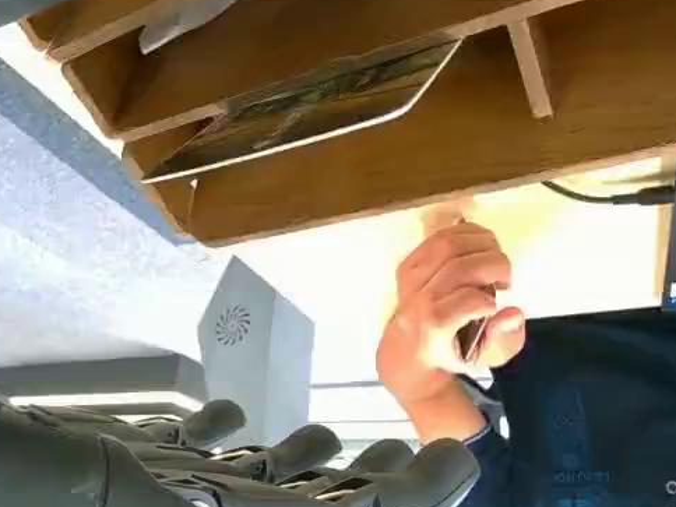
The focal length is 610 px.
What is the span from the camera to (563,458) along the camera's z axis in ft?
2.203

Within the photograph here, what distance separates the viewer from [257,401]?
4.053 feet

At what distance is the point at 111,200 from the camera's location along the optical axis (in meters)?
1.942

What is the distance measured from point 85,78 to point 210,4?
1.40 inches

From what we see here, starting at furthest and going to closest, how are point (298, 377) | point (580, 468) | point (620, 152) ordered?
point (298, 377) → point (580, 468) → point (620, 152)

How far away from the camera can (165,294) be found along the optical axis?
2.607m

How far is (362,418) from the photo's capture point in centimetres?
363.7

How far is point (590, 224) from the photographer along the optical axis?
1.383ft

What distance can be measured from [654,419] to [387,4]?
2.201ft

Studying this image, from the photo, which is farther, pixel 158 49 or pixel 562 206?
pixel 562 206

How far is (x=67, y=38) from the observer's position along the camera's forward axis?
0.136 metres

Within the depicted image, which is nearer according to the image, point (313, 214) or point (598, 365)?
point (313, 214)

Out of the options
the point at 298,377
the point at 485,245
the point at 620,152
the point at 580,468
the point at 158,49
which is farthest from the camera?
the point at 298,377

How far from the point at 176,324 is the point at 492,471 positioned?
249.0cm

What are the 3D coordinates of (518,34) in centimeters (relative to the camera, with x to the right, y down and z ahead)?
(3.4, -4.1, 11.5)

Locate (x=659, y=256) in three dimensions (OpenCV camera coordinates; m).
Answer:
(0.233, 0.002, 0.449)

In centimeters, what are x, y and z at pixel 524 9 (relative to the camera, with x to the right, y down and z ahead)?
(3.3, -4.4, 11.0)

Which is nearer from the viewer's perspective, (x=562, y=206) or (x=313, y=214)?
(x=313, y=214)

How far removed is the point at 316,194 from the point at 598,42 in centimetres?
7.1

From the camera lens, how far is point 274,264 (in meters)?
0.503

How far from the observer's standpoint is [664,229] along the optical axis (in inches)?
16.26

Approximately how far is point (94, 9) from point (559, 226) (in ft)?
1.199

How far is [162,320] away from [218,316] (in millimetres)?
1670
